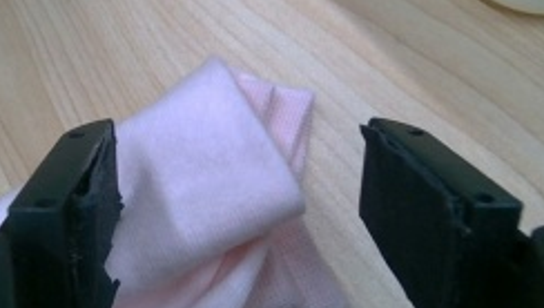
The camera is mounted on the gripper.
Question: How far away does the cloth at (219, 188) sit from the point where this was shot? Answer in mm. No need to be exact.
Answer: 108

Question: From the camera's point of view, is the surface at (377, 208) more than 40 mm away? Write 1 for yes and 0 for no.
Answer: 1

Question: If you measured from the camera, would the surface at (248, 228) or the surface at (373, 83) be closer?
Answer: surface at (248, 228)

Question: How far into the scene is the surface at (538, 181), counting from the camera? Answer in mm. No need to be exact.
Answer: 144

